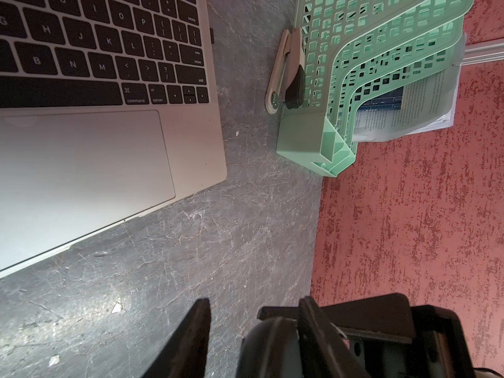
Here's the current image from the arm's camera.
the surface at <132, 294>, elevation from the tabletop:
0 millimetres
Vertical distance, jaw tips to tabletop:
161 millimetres
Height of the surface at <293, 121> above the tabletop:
29 millimetres
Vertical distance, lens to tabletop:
209 millimetres
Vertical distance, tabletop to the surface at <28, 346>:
0 millimetres
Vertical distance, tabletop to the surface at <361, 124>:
104 millimetres
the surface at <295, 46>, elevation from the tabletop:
32 millimetres
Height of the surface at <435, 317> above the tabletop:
232 millimetres
